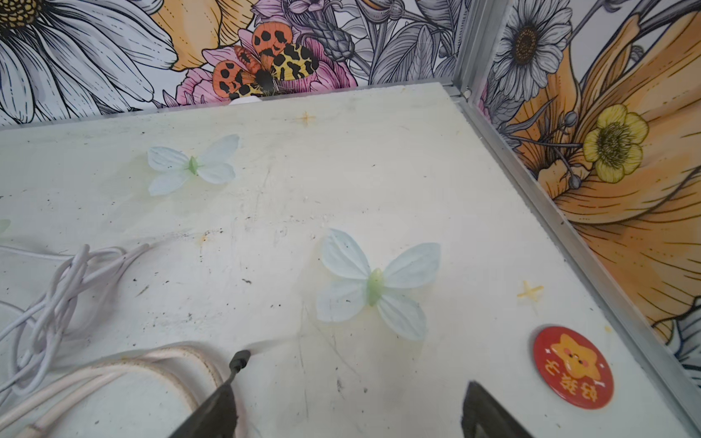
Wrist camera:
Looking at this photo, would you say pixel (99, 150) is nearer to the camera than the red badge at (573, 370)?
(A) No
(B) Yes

A

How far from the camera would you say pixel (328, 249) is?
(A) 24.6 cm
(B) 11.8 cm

A

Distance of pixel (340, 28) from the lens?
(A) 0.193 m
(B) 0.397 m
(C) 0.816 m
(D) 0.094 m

B

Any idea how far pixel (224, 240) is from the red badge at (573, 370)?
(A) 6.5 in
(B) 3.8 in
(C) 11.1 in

C

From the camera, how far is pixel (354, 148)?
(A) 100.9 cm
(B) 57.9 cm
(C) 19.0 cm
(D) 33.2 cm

D

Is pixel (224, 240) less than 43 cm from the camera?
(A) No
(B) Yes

B

